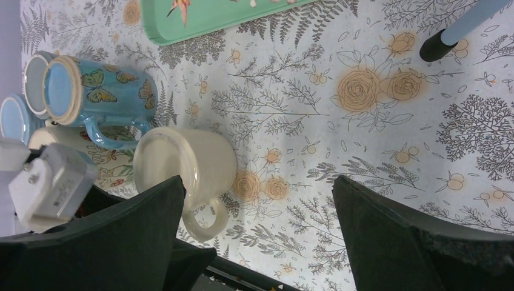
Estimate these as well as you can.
### Horizontally, relative to the green flowered tray at (213, 14), is the beige mug at (113, 160) left or right in the picture?
left

### The handle at (202, 233): which way does the beige mug at (113, 160) have to move to get there, right or left?
right

### Is it true that advancing the gripper 20cm would make its fingertips overshoot the green flowered tray at (213, 14)? True or false?
false

